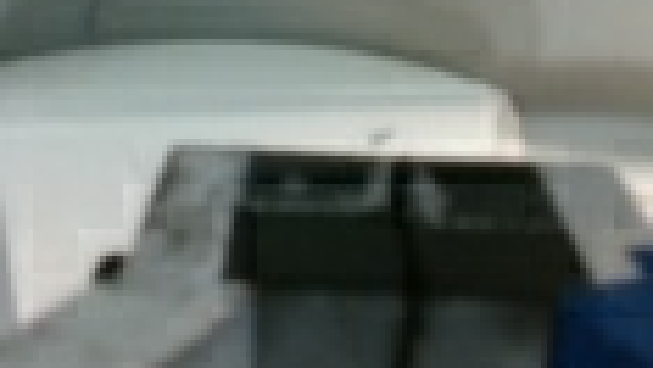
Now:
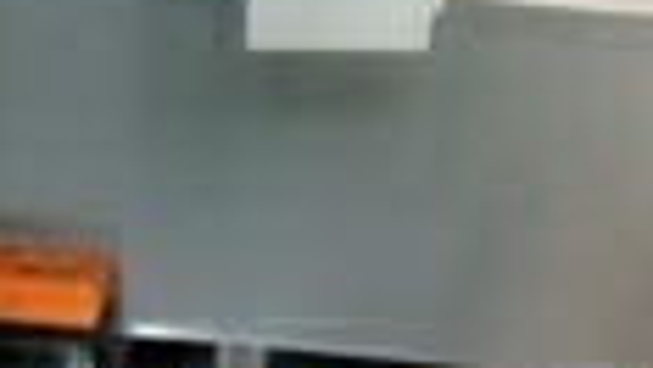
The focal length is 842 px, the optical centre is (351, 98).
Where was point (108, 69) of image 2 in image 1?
out of view
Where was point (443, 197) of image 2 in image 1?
out of view
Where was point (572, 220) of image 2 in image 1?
out of view
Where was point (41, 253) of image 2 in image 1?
out of view
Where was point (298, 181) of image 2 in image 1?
out of view
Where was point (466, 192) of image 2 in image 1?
out of view
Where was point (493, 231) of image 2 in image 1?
out of view
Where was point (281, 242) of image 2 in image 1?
out of view
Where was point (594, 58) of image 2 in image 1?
out of view
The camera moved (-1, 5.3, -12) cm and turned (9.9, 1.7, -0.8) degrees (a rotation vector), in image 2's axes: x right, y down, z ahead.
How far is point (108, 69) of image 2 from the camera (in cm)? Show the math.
Match in image 1: out of view, so can't triangulate
Depth by eye ≈ 23.0 cm
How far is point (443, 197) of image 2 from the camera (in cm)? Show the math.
Match in image 1: out of view, so can't triangulate
Depth by eye ≈ 24.3 cm
